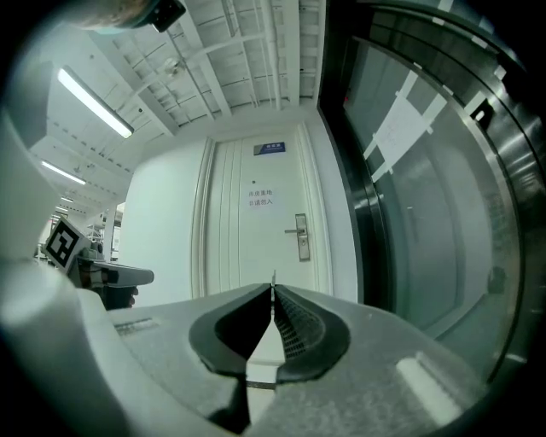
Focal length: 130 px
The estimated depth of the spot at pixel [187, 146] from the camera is 121 centimeters.
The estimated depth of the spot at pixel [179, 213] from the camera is 99 centimeters.
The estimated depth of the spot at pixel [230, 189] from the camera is 104 centimeters.
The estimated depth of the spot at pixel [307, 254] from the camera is 84 centimeters.
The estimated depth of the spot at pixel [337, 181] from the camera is 92 centimeters.
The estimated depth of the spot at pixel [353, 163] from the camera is 86 centimeters.
